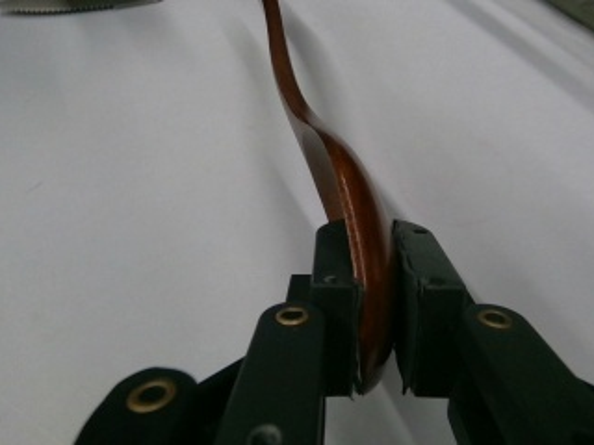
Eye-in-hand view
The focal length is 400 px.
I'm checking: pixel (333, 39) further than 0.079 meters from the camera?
Yes.
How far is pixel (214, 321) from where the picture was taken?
0.126 meters.
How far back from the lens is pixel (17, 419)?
0.123 meters.
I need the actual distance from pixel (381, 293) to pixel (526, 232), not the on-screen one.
0.072 meters.
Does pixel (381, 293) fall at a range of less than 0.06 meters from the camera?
No.
